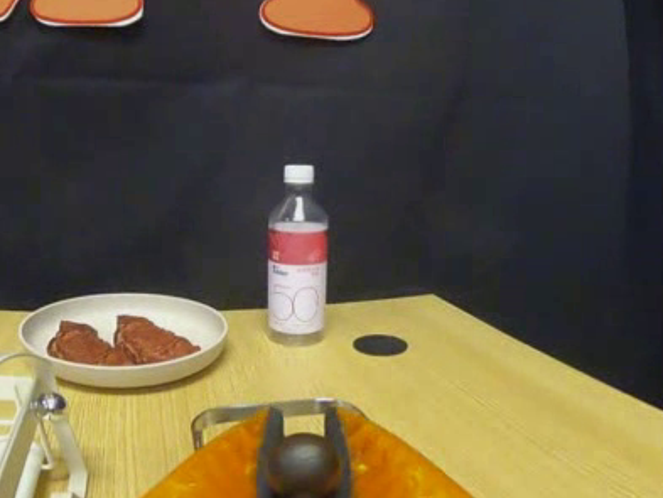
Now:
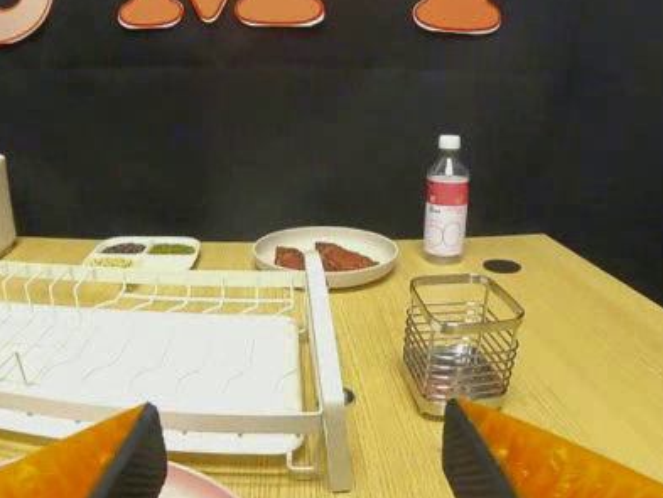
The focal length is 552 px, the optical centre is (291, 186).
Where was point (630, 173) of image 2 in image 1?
[537, 212]
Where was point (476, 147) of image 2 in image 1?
[338, 183]
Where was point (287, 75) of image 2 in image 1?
[98, 90]
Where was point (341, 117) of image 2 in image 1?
[157, 144]
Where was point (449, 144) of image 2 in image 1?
[299, 177]
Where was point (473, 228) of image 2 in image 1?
[336, 292]
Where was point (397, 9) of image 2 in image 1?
[240, 6]
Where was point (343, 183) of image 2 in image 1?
[165, 231]
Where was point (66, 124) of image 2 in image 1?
out of view
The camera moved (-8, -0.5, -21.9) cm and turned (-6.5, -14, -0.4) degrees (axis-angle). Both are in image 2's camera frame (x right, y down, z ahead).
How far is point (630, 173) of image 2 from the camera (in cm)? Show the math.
In image 1: (537, 212)
Lens distortion: too large to triangulate
Depth ~ 84.7 cm
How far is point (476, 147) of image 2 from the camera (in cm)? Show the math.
In image 1: (338, 183)
Lens distortion: too large to triangulate
Depth ~ 86.9 cm
